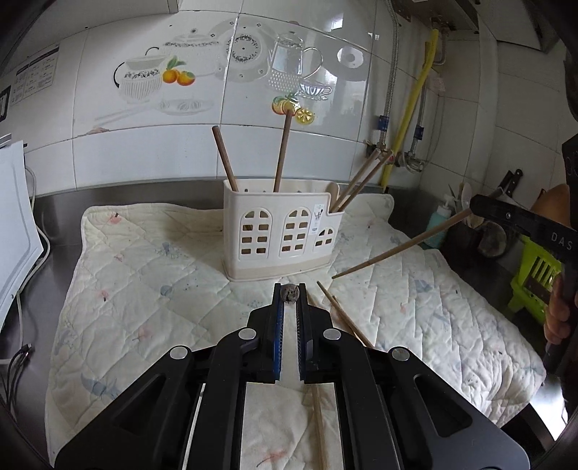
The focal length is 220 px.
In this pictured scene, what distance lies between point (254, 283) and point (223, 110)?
1.068 ft

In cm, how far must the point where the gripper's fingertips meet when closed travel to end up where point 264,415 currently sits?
14.5

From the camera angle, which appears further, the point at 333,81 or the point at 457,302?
the point at 333,81

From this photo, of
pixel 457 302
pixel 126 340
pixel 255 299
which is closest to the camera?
pixel 126 340

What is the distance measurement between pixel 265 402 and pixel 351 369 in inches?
6.85

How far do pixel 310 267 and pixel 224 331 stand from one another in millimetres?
193

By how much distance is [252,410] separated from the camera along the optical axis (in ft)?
0.535

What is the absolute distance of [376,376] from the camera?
6.3 centimetres

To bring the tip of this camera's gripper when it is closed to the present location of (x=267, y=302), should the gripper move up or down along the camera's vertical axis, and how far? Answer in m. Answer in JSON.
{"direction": "down", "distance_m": 0.062}

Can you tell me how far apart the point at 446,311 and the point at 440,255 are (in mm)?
201

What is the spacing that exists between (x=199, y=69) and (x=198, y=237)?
335mm

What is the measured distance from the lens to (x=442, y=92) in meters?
0.478

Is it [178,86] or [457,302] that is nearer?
[178,86]

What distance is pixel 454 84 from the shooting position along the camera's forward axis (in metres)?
0.456

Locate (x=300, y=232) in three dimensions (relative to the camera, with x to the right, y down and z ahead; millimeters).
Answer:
(14, -2, 337)

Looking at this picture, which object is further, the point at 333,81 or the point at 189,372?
the point at 333,81

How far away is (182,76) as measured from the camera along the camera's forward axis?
300 mm

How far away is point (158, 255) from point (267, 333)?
0.348 m

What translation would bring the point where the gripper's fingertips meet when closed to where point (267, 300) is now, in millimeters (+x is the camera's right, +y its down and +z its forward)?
(-34, 60, 176)

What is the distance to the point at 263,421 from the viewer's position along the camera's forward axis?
0.155m

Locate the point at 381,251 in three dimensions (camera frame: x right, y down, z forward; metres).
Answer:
(0.208, 0.040, 0.485)

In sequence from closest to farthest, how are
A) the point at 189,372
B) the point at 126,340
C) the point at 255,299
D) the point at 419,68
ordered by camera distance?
the point at 189,372, the point at 126,340, the point at 255,299, the point at 419,68

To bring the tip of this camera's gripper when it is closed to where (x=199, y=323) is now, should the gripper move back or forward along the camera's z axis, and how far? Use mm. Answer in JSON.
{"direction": "forward", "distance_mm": 117}

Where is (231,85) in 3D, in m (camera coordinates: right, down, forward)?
(-0.116, -0.283, 0.348)

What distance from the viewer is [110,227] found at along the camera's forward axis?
0.335 meters

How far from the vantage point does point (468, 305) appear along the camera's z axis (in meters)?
0.332

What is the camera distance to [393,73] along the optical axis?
39.9cm
